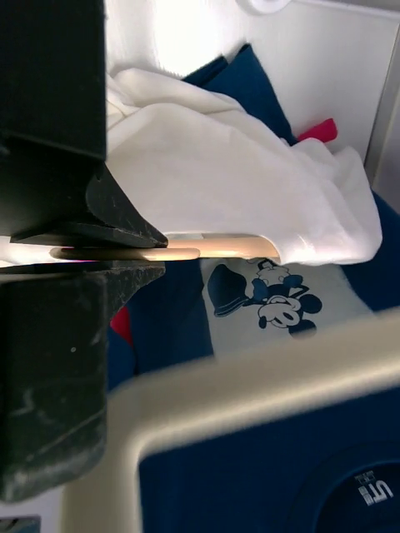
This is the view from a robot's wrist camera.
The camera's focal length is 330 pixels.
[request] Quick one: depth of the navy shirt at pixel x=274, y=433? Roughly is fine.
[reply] The camera is separated from the navy shirt at pixel x=274, y=433 by 272 mm.
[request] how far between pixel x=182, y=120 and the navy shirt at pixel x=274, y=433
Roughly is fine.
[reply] The distance from pixel x=182, y=120 to the navy shirt at pixel x=274, y=433 is 293 mm.
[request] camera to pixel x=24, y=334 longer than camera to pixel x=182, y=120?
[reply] No.
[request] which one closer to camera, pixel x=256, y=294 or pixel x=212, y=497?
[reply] For pixel x=256, y=294 versus pixel x=212, y=497, closer to the camera is pixel x=212, y=497.
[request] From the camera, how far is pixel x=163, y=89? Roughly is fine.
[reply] The distance between the lens and pixel x=163, y=89 is 316 mm.
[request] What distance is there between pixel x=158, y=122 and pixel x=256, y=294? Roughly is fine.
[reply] Pixel x=158, y=122 and pixel x=256, y=294 sit about 220 mm from each other.
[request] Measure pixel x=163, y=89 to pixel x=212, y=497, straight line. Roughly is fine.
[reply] The distance of pixel x=163, y=89 from pixel x=212, y=497 is about 358 mm.
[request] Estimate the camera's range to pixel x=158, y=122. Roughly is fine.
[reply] As far as I can tell, pixel x=158, y=122 is 311 mm from the camera.
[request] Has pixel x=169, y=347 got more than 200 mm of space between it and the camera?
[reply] Yes.
